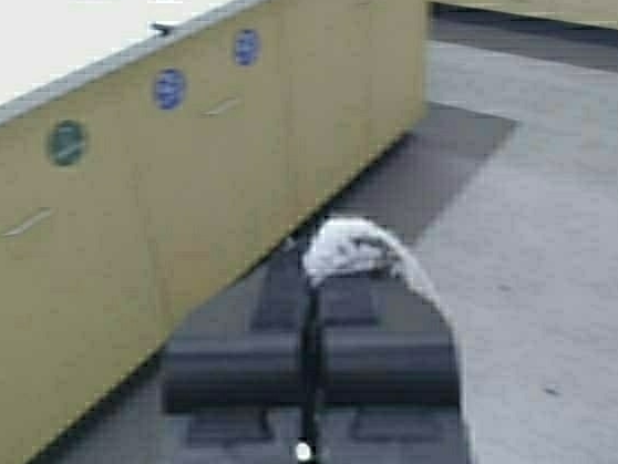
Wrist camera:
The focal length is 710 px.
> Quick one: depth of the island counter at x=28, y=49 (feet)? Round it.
5 ft.
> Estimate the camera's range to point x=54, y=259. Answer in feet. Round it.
5 ft.
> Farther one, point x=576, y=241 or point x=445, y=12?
Point x=445, y=12.
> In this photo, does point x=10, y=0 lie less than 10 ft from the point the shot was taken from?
Yes.
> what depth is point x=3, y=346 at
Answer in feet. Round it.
5 ft.
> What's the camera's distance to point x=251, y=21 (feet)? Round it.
6 ft.
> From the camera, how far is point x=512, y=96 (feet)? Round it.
10 ft.
